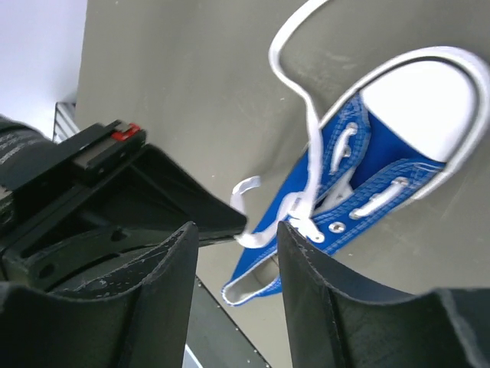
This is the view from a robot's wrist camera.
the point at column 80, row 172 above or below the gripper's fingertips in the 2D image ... above
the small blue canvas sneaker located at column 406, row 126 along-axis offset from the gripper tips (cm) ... 6.8
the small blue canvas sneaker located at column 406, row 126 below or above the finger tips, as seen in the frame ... above
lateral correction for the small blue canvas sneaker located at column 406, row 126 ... right
